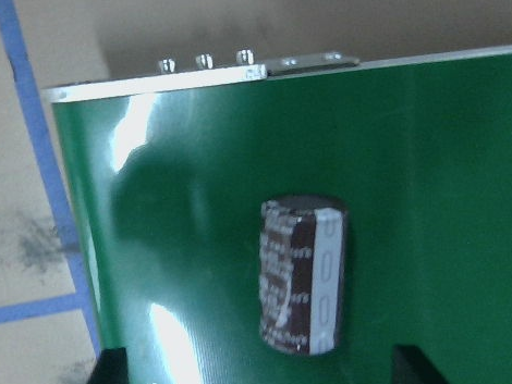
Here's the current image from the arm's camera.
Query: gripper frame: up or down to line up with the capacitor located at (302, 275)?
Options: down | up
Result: up
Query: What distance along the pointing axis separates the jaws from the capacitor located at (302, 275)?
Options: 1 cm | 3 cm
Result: 3 cm
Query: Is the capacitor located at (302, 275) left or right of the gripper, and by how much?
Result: Right 2 cm.
